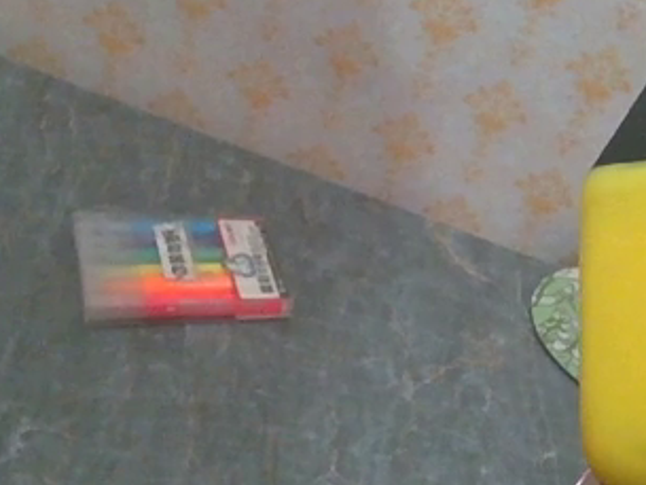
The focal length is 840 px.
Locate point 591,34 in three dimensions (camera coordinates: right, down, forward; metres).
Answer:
(0.224, -0.173, 0.672)

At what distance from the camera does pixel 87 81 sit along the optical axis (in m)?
0.846

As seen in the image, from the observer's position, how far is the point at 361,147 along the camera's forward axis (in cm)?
79.3

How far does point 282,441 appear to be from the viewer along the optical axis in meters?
0.516

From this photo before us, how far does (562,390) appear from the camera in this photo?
60.6cm

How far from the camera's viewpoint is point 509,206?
77.6 cm

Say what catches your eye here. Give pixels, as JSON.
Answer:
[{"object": "clear pen case", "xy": [183, 270]}]

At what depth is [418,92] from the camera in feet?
2.450

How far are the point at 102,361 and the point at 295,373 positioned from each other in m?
0.120

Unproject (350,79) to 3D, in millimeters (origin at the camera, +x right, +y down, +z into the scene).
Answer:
(27, -147, 761)

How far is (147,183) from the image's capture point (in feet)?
2.266

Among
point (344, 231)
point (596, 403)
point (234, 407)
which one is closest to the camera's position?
point (596, 403)

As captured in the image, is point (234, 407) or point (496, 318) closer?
point (234, 407)

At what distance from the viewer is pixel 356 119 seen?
0.779m

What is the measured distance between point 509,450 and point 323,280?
7.58 inches

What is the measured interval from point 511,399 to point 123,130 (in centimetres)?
39.8

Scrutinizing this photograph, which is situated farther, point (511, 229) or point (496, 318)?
point (511, 229)

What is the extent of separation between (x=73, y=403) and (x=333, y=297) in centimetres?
20.3
